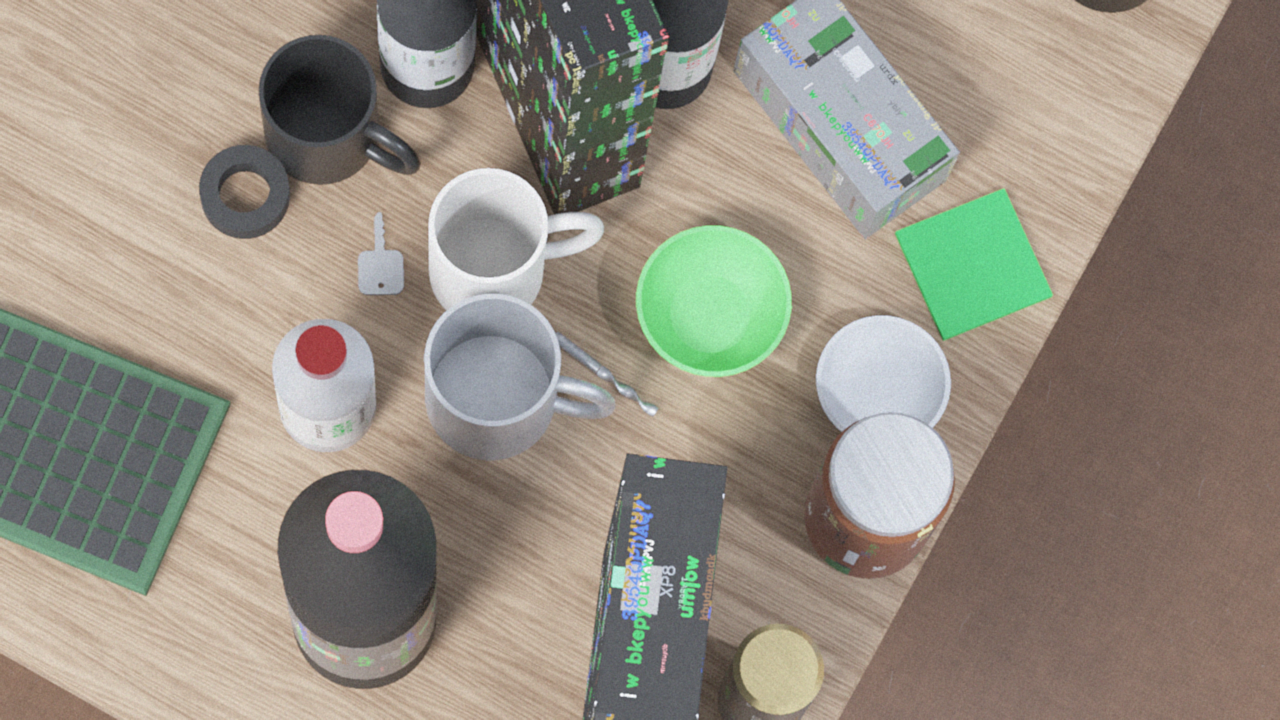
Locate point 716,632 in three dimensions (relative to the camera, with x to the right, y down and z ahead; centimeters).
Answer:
(4.7, 16.7, 235.1)

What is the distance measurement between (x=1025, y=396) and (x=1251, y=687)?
29.2cm

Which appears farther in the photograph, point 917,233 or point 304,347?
point 917,233

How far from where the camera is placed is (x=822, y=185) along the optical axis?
2.421 m

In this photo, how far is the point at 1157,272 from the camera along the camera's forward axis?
311.2 centimetres

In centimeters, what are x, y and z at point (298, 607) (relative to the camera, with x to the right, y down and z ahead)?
(-19.0, 13.8, 213.4)

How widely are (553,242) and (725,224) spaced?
0.114 metres

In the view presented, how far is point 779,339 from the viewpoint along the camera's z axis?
7.739ft

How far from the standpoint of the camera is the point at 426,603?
2.170 metres

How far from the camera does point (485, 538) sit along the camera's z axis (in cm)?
235.8

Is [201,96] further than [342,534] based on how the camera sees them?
Yes

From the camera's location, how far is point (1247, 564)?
305.9 centimetres

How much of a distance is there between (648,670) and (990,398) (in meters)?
0.435

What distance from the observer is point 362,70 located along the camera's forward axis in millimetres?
2357

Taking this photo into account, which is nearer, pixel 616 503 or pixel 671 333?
pixel 616 503

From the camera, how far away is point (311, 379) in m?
2.246

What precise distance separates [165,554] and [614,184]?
358mm
